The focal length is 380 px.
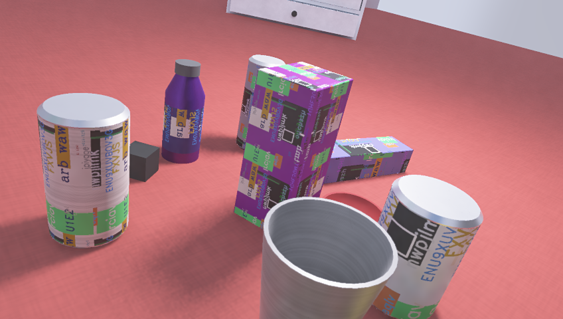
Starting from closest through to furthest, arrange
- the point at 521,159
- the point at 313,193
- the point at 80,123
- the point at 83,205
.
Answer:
the point at 80,123
the point at 83,205
the point at 313,193
the point at 521,159

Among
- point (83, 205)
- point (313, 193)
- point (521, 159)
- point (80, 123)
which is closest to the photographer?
point (80, 123)

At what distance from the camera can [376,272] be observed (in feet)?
0.864

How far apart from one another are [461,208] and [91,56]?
79.9 centimetres

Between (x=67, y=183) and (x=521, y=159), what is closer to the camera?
(x=67, y=183)

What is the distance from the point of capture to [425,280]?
0.303 meters

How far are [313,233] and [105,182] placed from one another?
173 mm

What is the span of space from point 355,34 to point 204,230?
1.711 meters

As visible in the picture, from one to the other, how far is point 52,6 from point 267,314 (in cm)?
131.5

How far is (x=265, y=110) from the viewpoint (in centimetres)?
35.6

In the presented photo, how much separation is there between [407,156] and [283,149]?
0.979ft

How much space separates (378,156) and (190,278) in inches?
13.04

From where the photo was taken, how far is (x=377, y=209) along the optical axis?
450 millimetres

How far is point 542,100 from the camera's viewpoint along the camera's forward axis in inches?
56.44

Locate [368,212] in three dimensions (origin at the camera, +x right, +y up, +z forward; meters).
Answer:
(0.105, -0.064, 0.456)

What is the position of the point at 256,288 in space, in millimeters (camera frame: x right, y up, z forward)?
(-22, -112, 329)

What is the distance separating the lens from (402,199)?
29.7cm

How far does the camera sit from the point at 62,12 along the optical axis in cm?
114.2

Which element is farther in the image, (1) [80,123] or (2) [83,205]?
(2) [83,205]

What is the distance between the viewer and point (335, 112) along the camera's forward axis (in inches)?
15.04

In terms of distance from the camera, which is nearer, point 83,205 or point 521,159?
point 83,205

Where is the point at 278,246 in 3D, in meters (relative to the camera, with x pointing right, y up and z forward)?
(-0.002, -0.066, 0.285)

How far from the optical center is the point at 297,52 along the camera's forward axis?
1318mm
